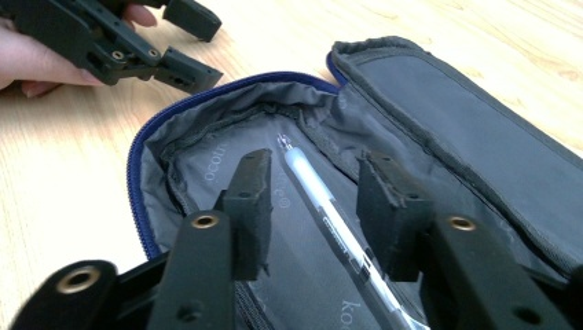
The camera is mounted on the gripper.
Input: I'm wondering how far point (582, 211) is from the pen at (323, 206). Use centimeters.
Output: 12.3 cm
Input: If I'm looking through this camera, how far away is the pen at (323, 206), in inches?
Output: 6.3 in
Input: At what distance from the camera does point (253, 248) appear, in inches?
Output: 3.0 in
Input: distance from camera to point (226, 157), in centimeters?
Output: 17.6 cm
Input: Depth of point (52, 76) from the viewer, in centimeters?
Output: 17.8 cm
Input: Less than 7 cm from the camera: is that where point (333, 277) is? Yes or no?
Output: no
